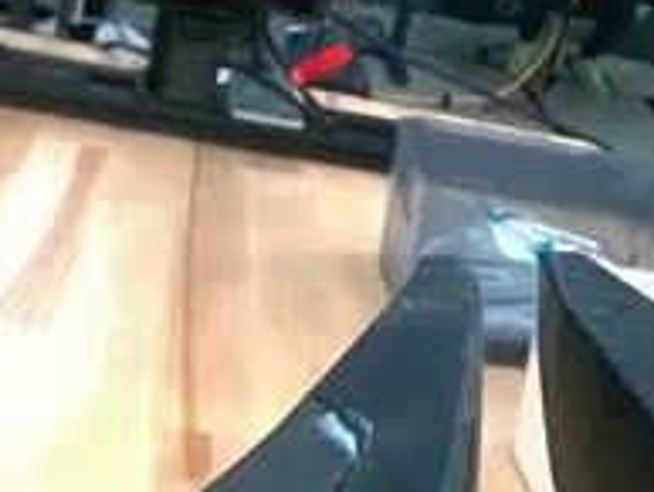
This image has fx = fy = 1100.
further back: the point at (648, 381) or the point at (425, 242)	point at (425, 242)
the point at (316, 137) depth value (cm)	77
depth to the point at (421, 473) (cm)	7
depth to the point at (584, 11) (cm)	413
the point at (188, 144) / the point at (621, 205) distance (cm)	29
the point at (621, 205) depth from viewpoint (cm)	68
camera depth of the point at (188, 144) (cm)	75
